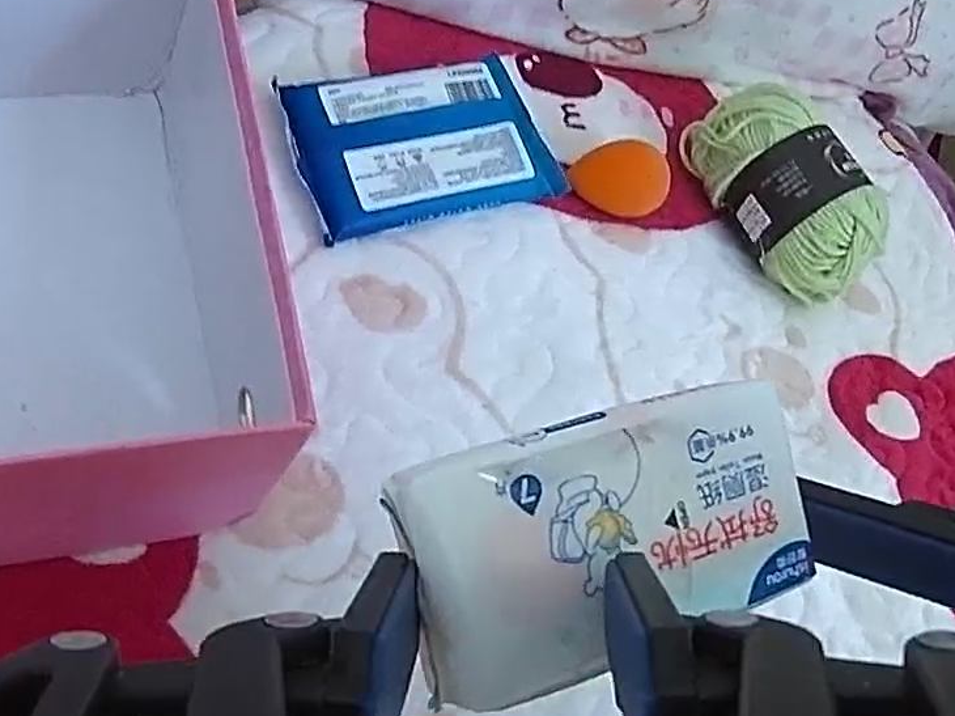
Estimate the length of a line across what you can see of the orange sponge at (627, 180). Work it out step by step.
Actual size ≈ 5.1 cm
Edge pixels: (569, 180), (669, 180)
Size in pixels = 669 - 569 = 100 px
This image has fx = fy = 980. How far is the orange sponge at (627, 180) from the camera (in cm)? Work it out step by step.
Distance from the camera = focal length · actual size / size in pixels = 980 · 5.1 / 100 = 50.0 cm
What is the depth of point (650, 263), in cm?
49.5
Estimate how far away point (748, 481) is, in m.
0.176
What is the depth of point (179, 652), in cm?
31.7
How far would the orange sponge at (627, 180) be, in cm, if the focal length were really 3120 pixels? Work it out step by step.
Distance from the camera = focal length · actual size / size in pixels = 3120 · 5.1 / 100 = 159.1 cm
